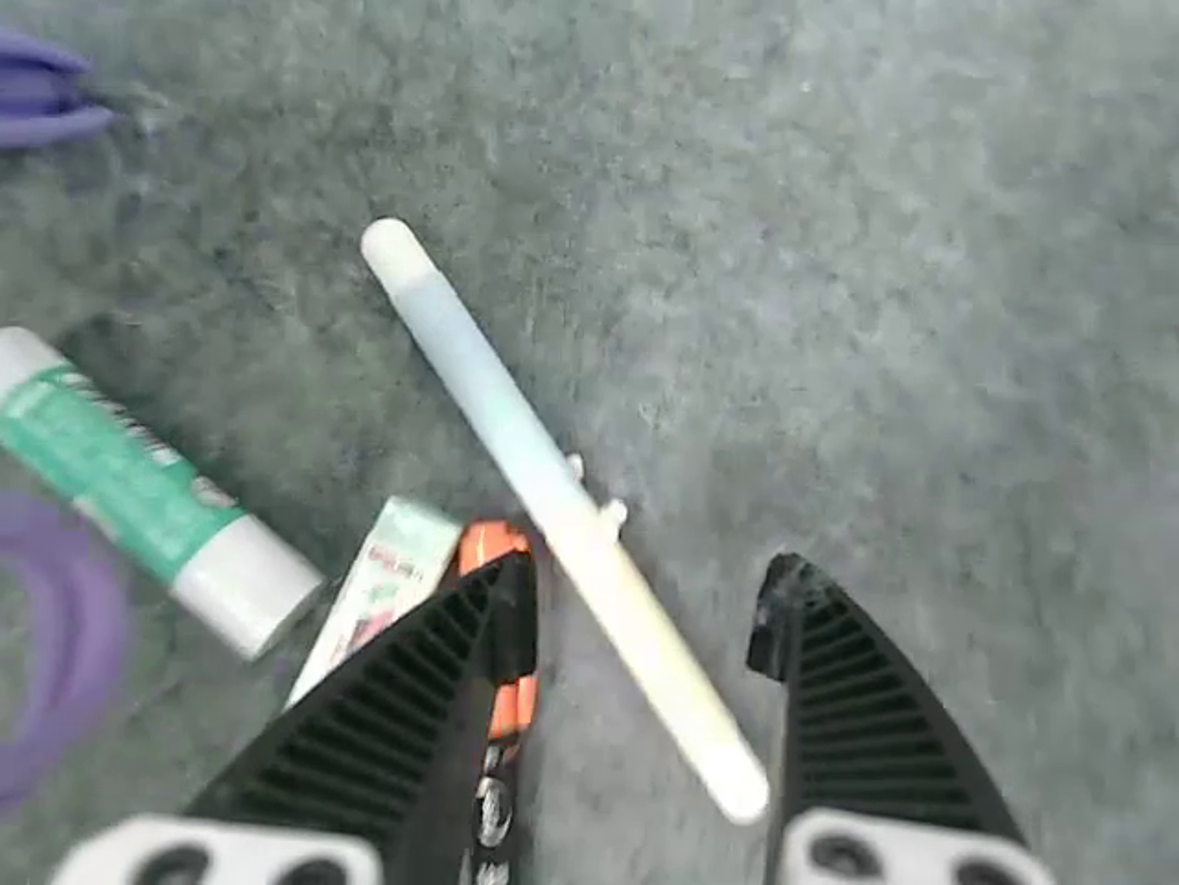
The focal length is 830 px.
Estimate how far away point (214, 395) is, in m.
0.18
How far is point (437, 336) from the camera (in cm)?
17.5
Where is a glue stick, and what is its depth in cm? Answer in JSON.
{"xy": [129, 498], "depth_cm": 16.3}
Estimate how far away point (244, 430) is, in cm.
18.3
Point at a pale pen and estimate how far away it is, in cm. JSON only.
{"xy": [544, 489], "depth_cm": 17.5}
